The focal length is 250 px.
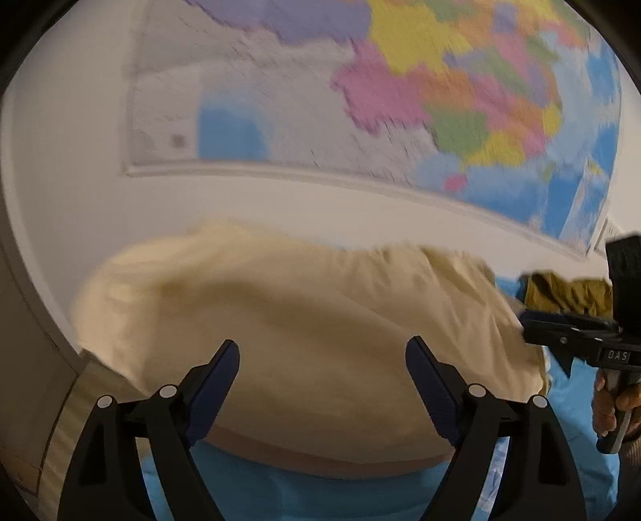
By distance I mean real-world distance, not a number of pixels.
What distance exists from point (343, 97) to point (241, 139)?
0.140 m

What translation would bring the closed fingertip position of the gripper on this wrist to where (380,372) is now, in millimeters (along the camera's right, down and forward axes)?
(39, 27, 9)

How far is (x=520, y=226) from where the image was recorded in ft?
0.968

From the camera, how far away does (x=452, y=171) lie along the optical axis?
0.272 meters

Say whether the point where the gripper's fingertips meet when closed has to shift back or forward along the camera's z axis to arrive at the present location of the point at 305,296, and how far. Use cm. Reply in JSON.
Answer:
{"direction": "forward", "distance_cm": 4.5}

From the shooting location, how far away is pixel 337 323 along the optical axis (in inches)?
6.36

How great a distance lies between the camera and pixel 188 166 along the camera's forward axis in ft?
0.983

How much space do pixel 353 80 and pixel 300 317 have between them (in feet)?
0.883

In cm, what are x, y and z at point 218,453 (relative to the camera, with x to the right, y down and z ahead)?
(-7.7, 13.9, 14.0)

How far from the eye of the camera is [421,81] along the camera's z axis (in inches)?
8.32

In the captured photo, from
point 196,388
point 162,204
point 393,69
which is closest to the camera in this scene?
point 196,388

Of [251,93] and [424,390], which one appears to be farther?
[251,93]

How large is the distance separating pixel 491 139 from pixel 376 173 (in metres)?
0.178

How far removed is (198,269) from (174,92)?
269mm

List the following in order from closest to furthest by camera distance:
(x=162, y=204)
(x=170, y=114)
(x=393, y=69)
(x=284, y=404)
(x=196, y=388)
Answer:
(x=196, y=388) → (x=284, y=404) → (x=393, y=69) → (x=170, y=114) → (x=162, y=204)

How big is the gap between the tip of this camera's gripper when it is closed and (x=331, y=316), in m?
0.036

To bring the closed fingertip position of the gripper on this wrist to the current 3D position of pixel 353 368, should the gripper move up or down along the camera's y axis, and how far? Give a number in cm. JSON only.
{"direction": "down", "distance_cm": 2.4}

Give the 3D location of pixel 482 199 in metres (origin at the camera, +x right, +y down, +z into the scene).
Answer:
(0.237, -0.104, 0.286)

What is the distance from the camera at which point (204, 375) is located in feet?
0.257

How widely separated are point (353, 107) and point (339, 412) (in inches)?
11.97

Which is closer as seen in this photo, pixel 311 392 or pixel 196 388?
pixel 196 388

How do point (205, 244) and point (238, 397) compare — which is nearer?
point (238, 397)

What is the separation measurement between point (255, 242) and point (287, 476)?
0.226 metres

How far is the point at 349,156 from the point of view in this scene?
28.2 centimetres

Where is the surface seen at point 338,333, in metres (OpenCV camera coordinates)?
(0.013, 0.040, 0.157)

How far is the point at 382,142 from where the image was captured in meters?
0.267

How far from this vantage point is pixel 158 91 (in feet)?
0.750
